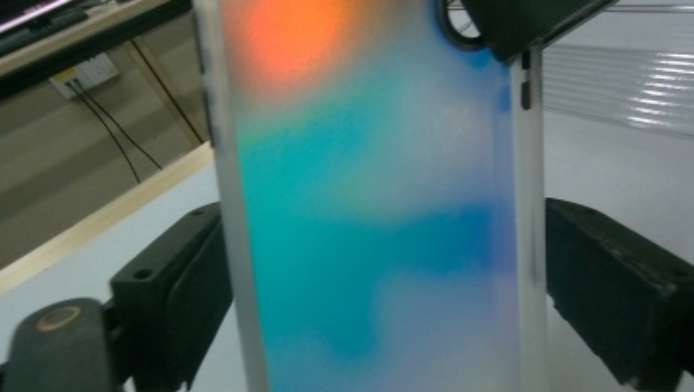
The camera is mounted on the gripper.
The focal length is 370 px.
[INFO] the case near (374,229) depth value: 8.4cm
[INFO] straight-line distance the surface at (24,270) to the case near (374,229): 44.0cm
[INFO] depth of the surface at (190,43): 132.0cm
[INFO] front-most of the surface at (24,270), the surface at (57,341): the surface at (57,341)
[INFO] the surface at (328,309) camera range: 8.3cm
[INFO] the surface at (256,171) z distance from camera: 8.2cm
[INFO] direct distance the surface at (328,309)–the surface at (261,299): 1.5cm
[INFO] the surface at (261,299) depth from viewpoint: 8.2cm
